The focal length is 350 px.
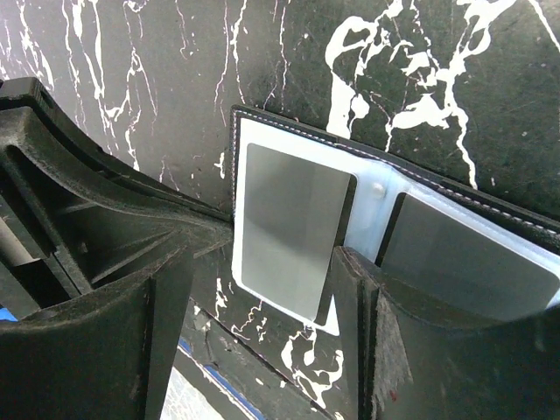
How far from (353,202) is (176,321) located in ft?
0.261

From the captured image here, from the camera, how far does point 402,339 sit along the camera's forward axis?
70mm

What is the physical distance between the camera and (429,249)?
0.401 ft

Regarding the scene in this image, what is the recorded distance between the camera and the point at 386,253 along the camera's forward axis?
0.134 metres

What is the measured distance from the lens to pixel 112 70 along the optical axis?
0.235 m

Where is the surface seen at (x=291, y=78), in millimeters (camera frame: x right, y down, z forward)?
(5, -58, 147)

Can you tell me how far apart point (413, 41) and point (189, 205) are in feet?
0.417

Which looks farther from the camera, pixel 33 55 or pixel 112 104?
pixel 33 55

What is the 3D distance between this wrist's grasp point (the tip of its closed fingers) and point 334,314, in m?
0.050

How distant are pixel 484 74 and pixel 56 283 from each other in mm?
182

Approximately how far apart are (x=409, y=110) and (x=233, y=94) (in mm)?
89

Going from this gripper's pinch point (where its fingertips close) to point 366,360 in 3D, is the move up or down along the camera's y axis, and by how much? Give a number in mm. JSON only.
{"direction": "down", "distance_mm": 25}

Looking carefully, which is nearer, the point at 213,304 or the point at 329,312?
the point at 329,312

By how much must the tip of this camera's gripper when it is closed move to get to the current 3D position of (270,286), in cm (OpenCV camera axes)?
(0.3, 2.3, 3.7)

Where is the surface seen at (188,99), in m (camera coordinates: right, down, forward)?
(-0.052, -0.065, 0.195)

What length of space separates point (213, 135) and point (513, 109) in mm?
141

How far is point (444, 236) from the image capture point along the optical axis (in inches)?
4.62

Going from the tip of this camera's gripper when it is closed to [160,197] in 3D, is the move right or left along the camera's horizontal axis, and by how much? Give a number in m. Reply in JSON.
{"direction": "left", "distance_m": 0.052}

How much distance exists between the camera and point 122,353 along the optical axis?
0.078 meters

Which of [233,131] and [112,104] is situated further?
[112,104]

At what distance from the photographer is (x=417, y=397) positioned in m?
0.068

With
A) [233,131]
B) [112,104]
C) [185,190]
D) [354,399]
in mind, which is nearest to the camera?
[354,399]

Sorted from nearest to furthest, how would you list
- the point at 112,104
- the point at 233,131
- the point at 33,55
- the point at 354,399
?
the point at 354,399, the point at 233,131, the point at 112,104, the point at 33,55

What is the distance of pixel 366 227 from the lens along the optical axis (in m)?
0.136

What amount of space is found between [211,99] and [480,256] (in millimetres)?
146

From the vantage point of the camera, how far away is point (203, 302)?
27.1cm

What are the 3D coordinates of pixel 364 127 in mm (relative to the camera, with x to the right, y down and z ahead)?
(33, -34, 134)
